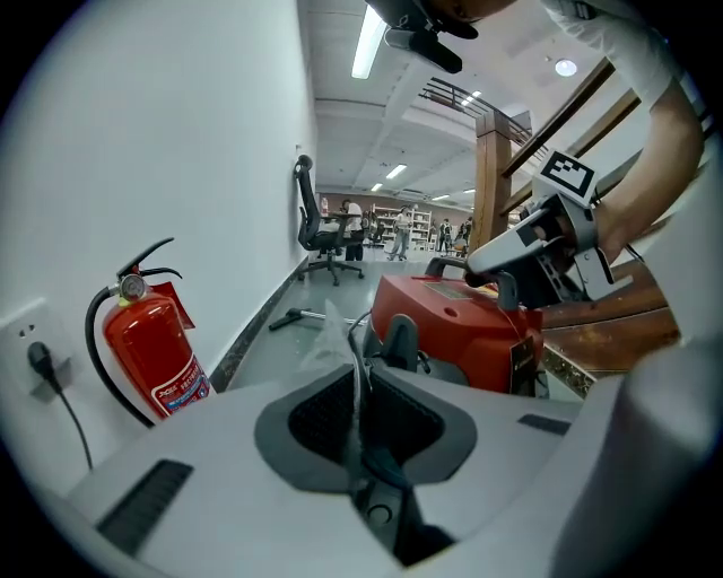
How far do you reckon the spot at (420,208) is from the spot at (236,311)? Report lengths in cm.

My estimate is 518.3 cm.

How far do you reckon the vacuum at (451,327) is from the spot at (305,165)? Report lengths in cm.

My estimate is 163.6 cm.

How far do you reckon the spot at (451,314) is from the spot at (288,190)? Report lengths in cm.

My estimate is 151.6 cm.

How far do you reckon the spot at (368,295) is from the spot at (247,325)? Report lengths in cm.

My estimate is 88.5 cm.

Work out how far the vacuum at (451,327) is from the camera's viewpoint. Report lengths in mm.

I'd say 123 mm.

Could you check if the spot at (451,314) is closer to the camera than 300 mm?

yes

